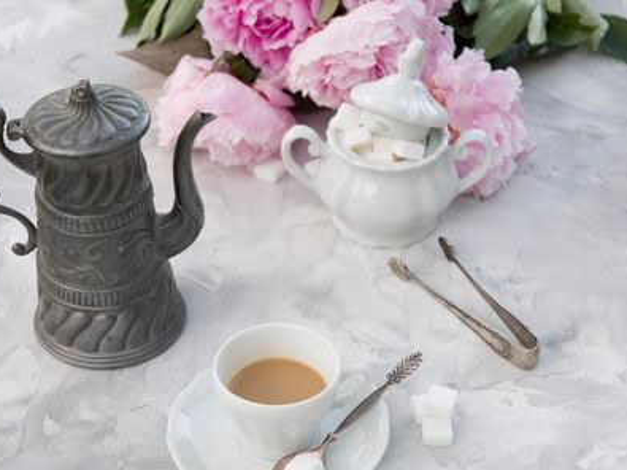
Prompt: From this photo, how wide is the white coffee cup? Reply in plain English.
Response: The white coffee cup has a width of 8.6 cm.

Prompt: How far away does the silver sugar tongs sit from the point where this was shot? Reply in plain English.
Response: In camera coordinates, the silver sugar tongs have a depth of 120.6 cm.

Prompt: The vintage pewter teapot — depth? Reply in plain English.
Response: The camera is separated from the vintage pewter teapot by 114.2 cm.

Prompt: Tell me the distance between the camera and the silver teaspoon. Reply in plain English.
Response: By my estimate, the silver teaspoon is 111.3 cm from the camera.

